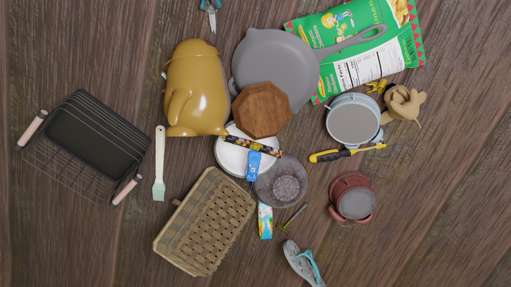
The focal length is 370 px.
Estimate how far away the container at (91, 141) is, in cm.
82.5
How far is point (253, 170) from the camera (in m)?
0.814
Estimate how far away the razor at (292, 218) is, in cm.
101.3
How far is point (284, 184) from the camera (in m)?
0.876
